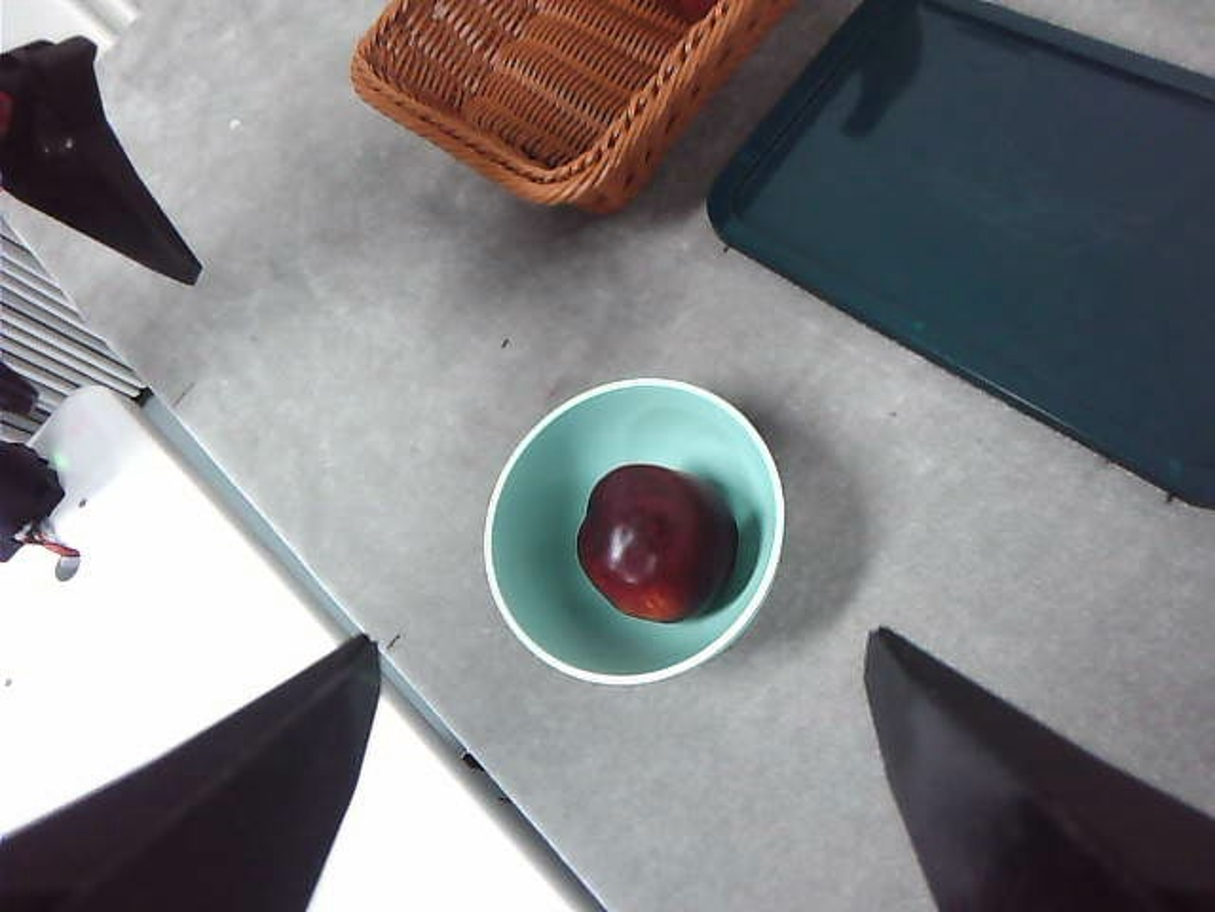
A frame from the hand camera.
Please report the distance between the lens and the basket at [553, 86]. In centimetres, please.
The depth is 47.8 centimetres.
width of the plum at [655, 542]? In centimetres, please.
The plum at [655, 542]: about 6.1 centimetres.
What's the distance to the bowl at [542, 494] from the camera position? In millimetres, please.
Around 358 millimetres.
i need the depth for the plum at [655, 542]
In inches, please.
The camera is 12.4 inches from the plum at [655, 542].
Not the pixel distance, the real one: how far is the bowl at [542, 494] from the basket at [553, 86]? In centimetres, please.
I'd say 25.2 centimetres.
